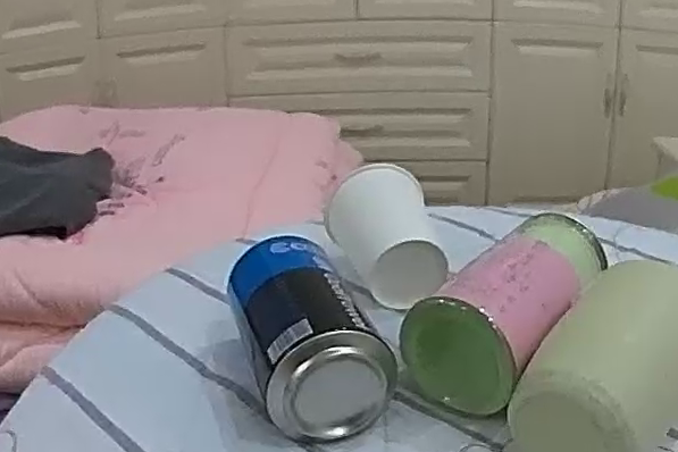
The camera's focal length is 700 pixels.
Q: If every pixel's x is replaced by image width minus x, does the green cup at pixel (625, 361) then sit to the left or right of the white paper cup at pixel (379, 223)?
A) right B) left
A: B
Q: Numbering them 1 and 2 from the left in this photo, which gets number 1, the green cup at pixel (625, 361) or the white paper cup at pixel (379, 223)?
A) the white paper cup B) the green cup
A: A
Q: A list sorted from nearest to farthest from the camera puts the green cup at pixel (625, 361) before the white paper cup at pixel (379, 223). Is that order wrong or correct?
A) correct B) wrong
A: A
